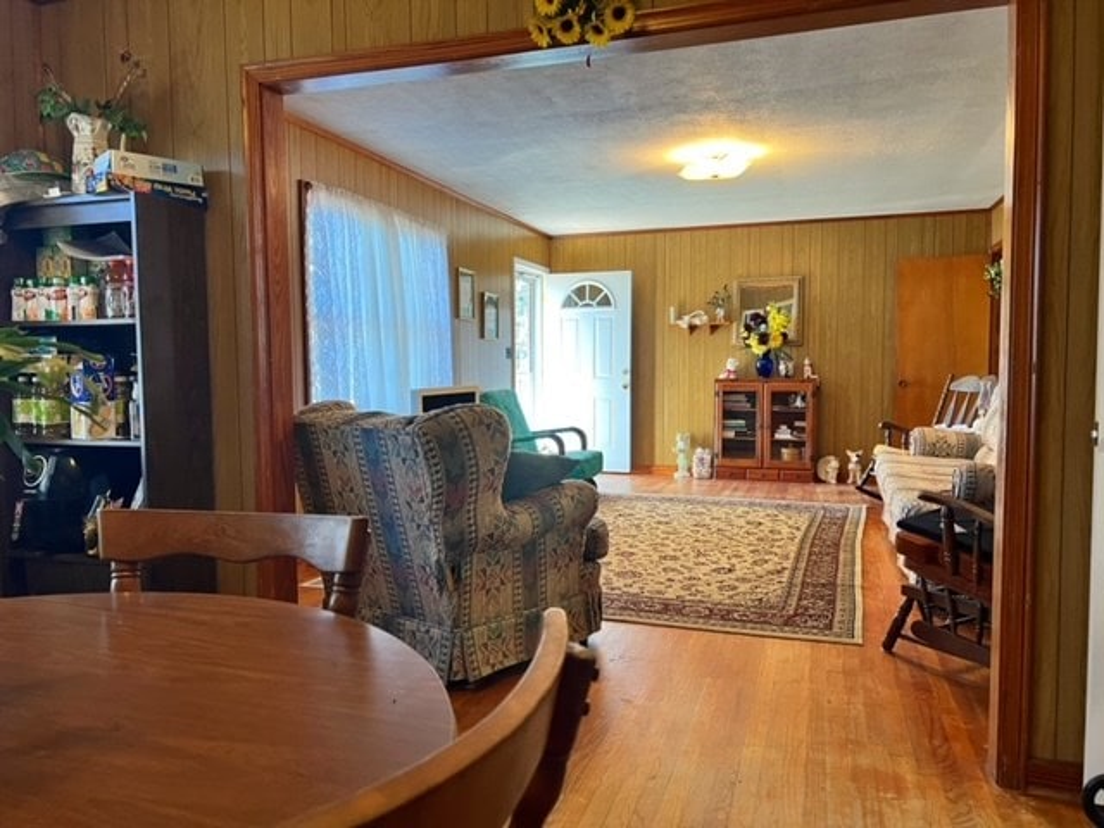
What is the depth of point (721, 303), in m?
7.219
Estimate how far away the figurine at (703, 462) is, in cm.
714.5
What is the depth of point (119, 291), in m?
2.447
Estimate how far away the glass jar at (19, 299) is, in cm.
249.2
